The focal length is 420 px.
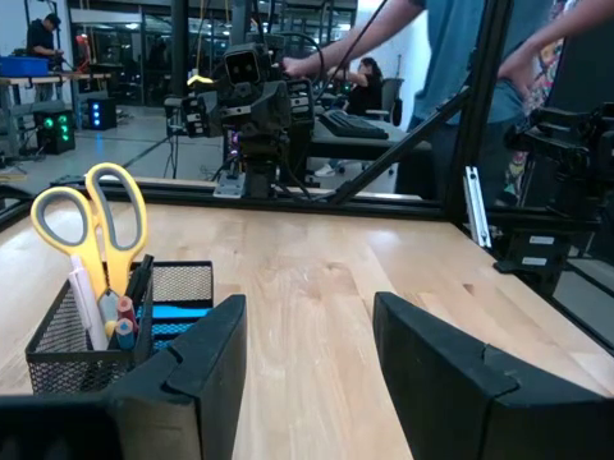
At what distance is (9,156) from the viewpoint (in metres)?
3.979

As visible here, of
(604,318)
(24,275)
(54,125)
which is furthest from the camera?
(54,125)

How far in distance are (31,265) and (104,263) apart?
27.9cm

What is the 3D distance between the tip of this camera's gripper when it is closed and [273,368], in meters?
0.263

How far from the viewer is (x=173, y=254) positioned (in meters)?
0.539

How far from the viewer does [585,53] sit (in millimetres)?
3116

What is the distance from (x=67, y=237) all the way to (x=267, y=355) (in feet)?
1.217

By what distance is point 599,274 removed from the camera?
9.193 ft

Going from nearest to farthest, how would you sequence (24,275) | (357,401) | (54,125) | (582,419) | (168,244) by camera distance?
1. (582,419)
2. (357,401)
3. (24,275)
4. (168,244)
5. (54,125)

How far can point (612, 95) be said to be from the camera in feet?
9.525

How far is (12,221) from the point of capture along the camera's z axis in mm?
573

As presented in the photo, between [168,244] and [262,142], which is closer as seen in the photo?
[168,244]

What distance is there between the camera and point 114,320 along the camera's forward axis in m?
0.255

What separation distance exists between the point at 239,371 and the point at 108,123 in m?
5.778

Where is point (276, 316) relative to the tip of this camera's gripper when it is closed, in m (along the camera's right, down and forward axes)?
(-0.033, 0.069, 0.318)

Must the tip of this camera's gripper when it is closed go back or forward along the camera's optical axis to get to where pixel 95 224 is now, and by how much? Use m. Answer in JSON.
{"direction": "forward", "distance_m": 0.151}

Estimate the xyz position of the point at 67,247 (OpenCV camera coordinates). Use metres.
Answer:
(-0.154, 0.011, 0.252)

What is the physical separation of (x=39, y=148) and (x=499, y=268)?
16.652 feet

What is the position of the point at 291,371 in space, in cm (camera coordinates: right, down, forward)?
(-1.4, 12.0, 35.1)

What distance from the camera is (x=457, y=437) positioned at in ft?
0.225

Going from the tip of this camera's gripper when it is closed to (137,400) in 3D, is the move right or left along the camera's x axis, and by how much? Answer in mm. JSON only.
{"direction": "left", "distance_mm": 17}

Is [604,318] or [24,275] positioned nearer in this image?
[24,275]

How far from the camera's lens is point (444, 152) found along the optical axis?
34.12 inches

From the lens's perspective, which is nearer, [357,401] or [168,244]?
[357,401]

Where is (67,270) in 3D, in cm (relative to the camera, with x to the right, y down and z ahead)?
(-28.6, 4.8, 46.8)

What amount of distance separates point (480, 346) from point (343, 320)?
1.211ft

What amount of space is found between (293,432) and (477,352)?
0.827ft
